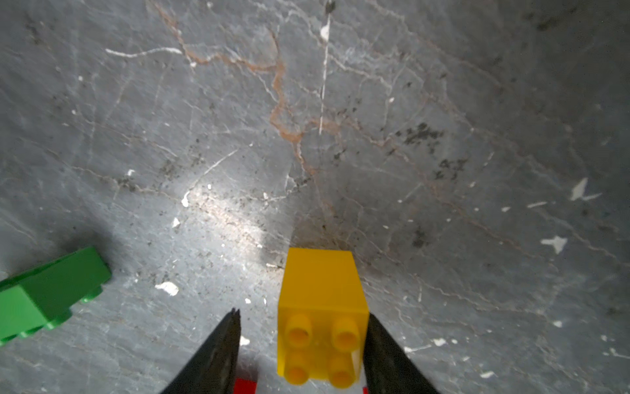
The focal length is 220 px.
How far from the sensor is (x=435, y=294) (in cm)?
11.5

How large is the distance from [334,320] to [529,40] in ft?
0.395

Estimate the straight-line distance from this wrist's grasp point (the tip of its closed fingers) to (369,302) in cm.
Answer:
4.2

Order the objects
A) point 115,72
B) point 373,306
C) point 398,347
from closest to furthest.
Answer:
point 398,347 < point 115,72 < point 373,306

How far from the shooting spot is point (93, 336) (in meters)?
0.136

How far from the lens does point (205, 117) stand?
0.097 metres

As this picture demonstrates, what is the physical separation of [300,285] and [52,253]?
141 mm

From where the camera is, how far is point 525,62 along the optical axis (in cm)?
8.5

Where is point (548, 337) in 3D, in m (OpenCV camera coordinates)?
(0.132, 0.070, 0.119)

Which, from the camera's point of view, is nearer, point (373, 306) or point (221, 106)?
point (221, 106)

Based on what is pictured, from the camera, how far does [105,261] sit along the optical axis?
12.0cm

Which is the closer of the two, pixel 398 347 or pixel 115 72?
pixel 398 347

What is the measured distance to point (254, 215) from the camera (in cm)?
10.8

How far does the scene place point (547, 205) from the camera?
0.326ft

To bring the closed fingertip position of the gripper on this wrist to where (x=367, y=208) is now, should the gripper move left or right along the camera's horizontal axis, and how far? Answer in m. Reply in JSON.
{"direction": "right", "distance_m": 0.030}

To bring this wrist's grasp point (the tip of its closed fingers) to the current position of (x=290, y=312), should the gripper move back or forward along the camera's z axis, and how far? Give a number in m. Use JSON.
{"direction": "back", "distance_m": 0.018}

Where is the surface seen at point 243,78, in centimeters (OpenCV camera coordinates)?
(-2.5, -4.6, 9.2)

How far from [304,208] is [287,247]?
0.84 inches

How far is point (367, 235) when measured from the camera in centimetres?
10.8

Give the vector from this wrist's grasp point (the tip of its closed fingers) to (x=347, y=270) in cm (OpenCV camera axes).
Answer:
(1.8, -2.1, 0.1)

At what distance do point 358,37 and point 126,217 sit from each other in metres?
0.132

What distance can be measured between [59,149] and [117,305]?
0.084m

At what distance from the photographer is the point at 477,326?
0.119 metres

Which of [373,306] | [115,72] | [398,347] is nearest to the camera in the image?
[398,347]

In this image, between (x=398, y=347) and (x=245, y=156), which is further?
(x=245, y=156)

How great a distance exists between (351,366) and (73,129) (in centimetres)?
15.1

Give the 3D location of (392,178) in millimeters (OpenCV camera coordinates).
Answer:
(40, -8, 100)
